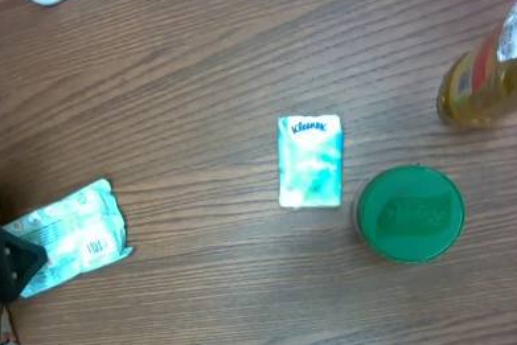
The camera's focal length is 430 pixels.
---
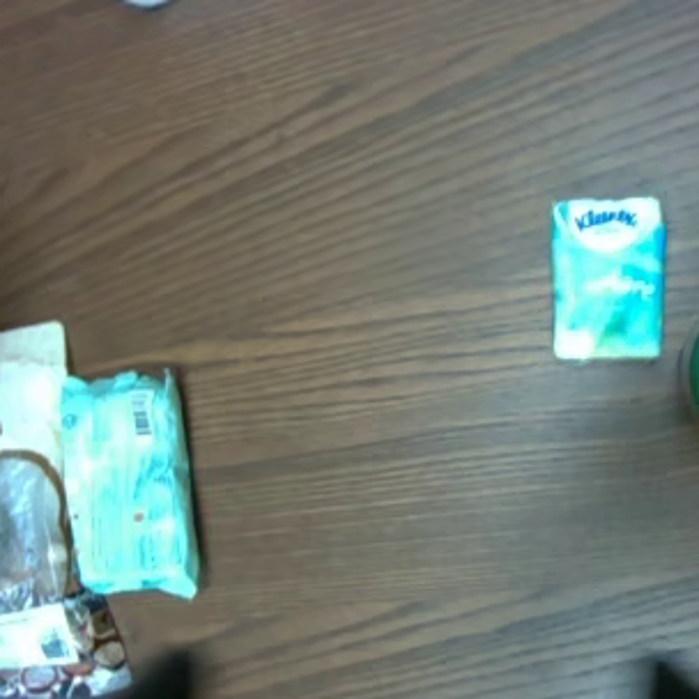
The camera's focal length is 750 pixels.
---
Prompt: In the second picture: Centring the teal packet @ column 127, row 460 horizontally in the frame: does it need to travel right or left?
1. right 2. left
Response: 1

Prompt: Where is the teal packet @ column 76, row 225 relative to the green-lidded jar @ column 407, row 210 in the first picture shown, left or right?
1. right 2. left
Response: 2

